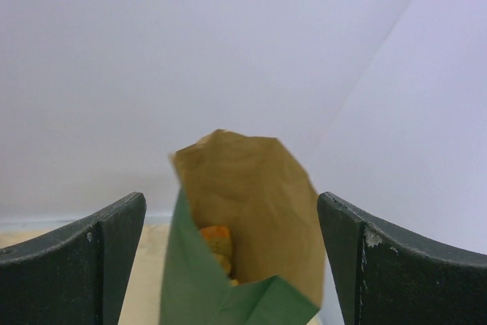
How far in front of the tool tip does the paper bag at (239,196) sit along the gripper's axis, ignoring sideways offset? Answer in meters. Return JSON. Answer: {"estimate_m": 0.167}
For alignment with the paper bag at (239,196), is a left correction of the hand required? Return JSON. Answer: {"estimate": false}
